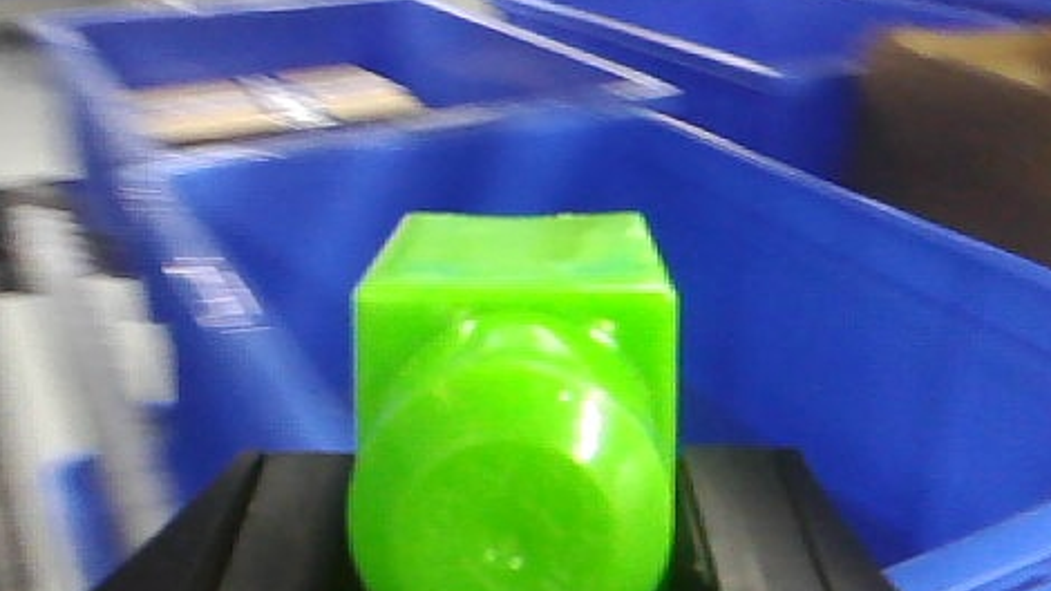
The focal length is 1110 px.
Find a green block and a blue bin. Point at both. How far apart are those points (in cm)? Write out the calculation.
Green block: pixel (515, 336), depth ≈ 9.9 cm
Blue bin: pixel (1018, 430), depth ≈ 48.2 cm
Gap across the image ≈ 24.0 cm
Depth gap = 48.2 - 9.9 = 38.3 cm
Straight-line distance = sqrt(gap across the image^2 + depth gap^2) = sqrt(24.0^2 + 38.3^2) = 45.2 cm
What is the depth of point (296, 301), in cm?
63.2
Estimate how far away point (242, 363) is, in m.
0.394
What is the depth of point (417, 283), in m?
0.104
